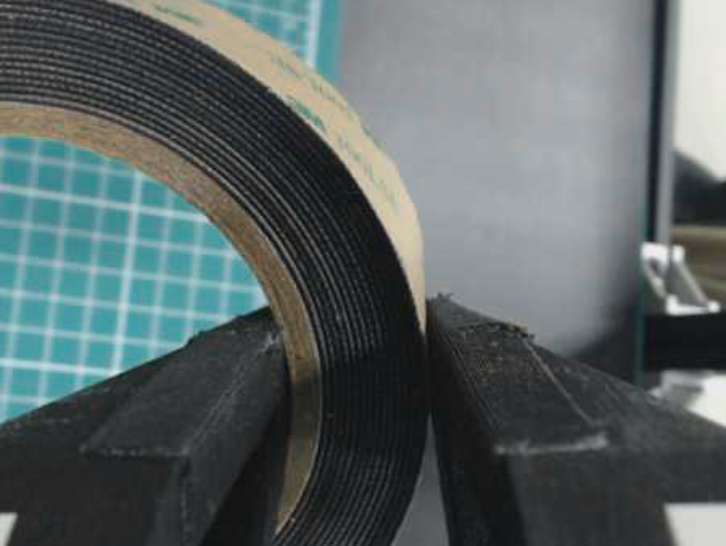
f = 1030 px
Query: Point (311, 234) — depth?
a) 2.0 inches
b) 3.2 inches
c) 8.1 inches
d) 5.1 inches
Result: d
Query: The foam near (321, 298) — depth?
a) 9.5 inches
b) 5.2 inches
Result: b
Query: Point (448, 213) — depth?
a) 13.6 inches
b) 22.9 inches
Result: a
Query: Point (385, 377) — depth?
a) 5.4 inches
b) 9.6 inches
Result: a
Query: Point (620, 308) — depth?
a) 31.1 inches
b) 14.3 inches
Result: b
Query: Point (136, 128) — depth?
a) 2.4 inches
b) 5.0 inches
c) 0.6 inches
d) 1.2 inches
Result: b
